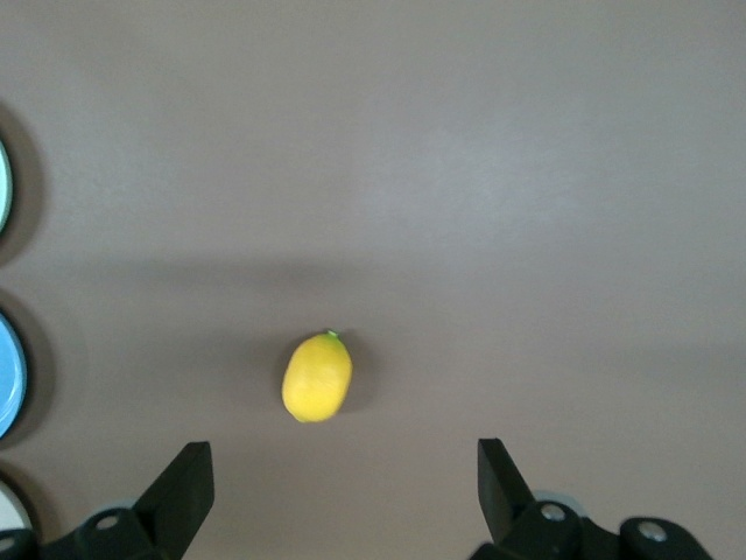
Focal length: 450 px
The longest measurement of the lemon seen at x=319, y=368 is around 9.0 cm.
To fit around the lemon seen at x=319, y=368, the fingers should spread 5.9 cm.
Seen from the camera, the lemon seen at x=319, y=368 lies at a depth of 41.9 cm.
